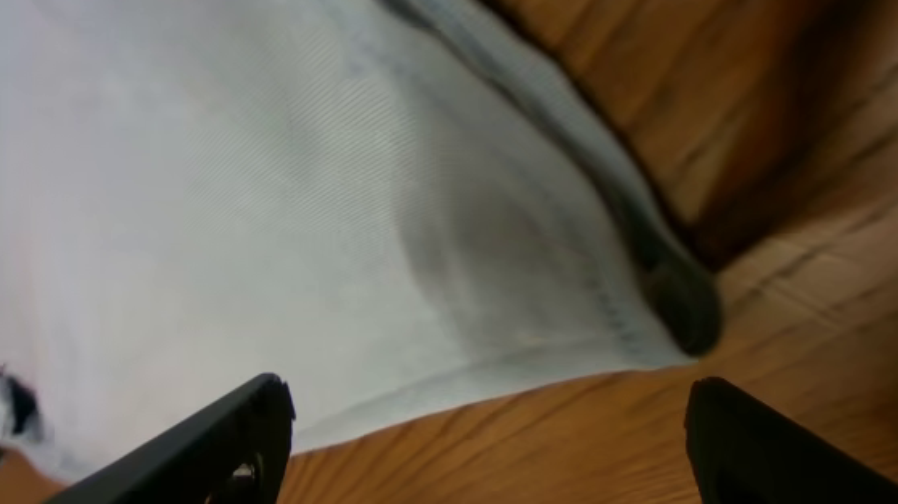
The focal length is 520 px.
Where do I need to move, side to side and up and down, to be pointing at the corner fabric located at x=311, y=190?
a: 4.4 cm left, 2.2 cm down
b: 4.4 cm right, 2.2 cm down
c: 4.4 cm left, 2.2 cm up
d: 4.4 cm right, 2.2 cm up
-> c
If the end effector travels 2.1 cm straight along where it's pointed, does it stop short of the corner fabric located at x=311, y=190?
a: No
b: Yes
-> b
